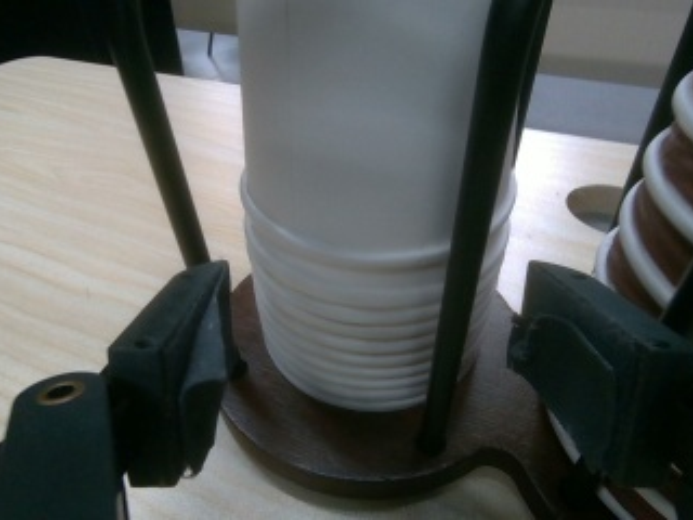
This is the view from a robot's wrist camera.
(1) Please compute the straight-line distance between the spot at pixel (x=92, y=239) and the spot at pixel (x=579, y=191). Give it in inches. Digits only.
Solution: 10.1
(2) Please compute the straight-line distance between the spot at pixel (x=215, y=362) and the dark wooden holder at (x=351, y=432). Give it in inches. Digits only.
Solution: 2.8
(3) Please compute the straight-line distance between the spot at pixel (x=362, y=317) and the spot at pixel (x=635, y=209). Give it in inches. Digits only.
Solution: 2.5
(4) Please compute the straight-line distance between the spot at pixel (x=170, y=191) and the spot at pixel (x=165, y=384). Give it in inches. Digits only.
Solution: 2.1
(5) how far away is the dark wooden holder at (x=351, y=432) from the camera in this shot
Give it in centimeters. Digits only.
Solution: 13.4
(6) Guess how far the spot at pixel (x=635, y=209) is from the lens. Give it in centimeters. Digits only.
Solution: 10.2
